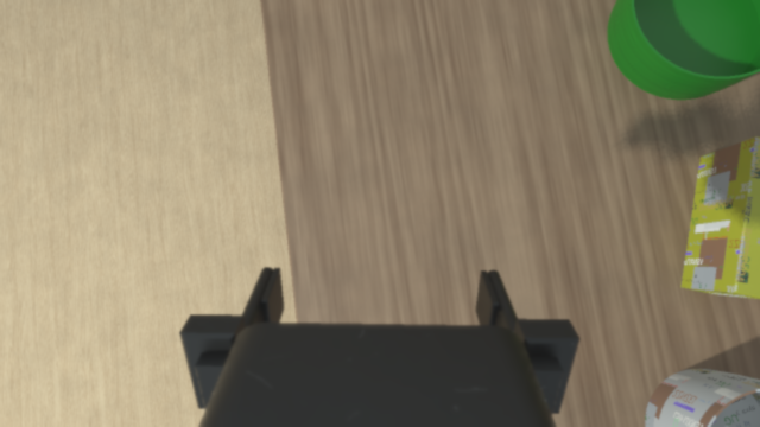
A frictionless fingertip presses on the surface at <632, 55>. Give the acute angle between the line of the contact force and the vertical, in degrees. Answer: 87
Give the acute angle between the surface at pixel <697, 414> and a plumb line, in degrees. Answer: 3
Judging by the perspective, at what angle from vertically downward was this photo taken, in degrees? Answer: 8
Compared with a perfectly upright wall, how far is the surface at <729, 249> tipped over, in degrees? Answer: 0
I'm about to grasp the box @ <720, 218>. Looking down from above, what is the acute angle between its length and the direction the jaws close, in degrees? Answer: 79
